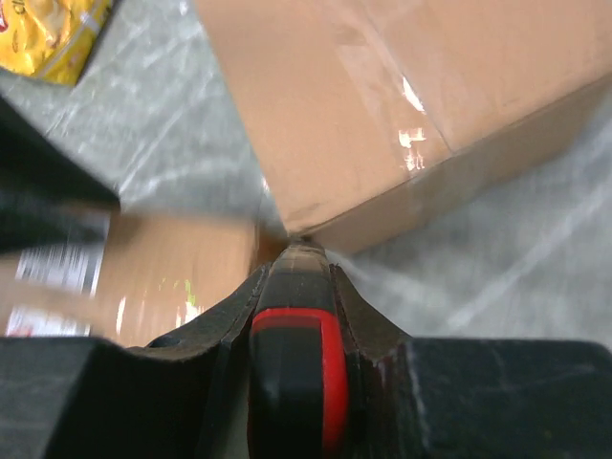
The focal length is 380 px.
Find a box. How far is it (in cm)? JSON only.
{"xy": [385, 109], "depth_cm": 16.9}
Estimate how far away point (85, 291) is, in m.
0.227
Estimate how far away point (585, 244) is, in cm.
22.3
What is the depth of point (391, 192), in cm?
16.4
